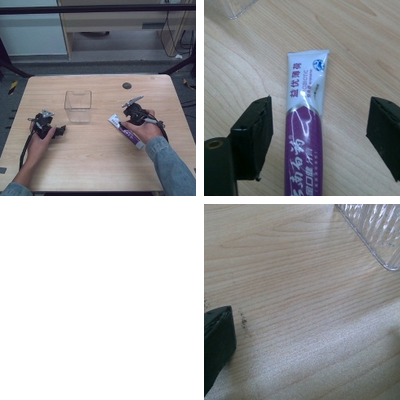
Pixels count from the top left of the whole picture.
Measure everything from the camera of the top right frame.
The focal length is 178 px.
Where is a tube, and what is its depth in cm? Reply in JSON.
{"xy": [304, 122], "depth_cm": 15.8}
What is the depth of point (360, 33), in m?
0.214
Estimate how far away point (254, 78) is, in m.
0.190
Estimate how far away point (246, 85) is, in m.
0.187
